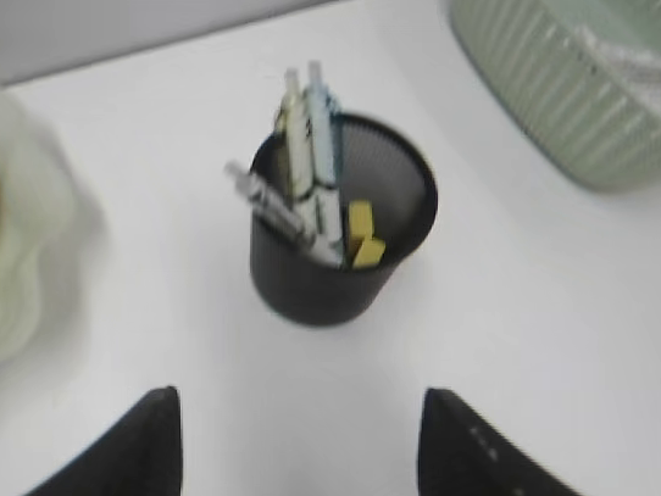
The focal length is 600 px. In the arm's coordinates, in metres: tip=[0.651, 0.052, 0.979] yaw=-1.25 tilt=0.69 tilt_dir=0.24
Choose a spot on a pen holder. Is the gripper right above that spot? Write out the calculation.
Pen holder: pixel (342, 219)
Going straight down, the gripper lands at: (266, 451)
Offset right in the picture ~ 0.038 m
Offset up in the picture ~ 0.120 m
Picture right, in the arm's axes = (cos(yaw), sin(yaw)) = (cos(-1.25), sin(-1.25)) = (0.315, -0.949)
Picture up, in the arm's axes = (-sin(yaw), cos(yaw)) = (0.949, 0.315)
Move = offset right * picture right + offset up * picture up = 0.038 * (0.315, -0.949) + 0.120 * (0.949, 0.315) = (0.126, 0.002) m
Goal = tip + move = (0.651, 0.052) + (0.126, 0.002) = (0.777, 0.054) m
Length of the move = sqrt(0.126**2 + 0.002**2) = 0.126 m
Lined up (within 0.02 m)? 0.126 >= 0.02, so no
